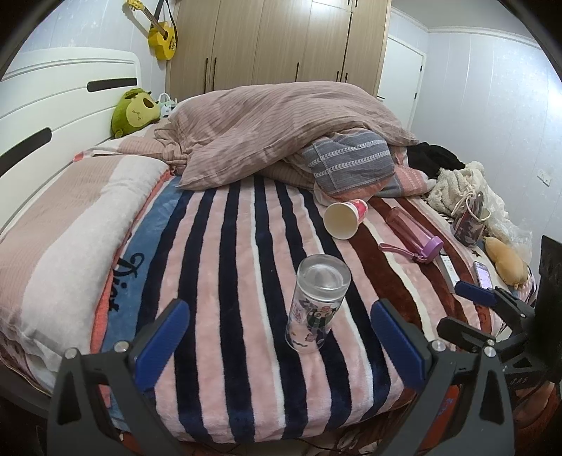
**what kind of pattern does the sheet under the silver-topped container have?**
stripes

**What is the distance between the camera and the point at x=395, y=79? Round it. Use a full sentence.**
The image puts the point at x=395, y=79 at a depth of 2.06 m.

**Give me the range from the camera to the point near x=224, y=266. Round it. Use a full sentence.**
By my estimate, the point near x=224, y=266 is 0.37 m from the camera.

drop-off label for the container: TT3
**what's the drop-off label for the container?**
the container's drop-off label is TT3.

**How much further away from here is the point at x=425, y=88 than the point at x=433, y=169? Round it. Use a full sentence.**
Measured from the camera, the point at x=425, y=88 sits behind the point at x=433, y=169 by 1.21 m.

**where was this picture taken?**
it looks like a bedroom, with things laid out on a bed.

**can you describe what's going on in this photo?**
a robot gripper with blue pads is reaching over a bed where a tall silver-topped container is standing. a bundled-up blanket, a pillow and a red and white cup are further back, with assorted items like a pink-purple object and a phone off to the right. behind the bed there are tall wooden cabinets and a white door.

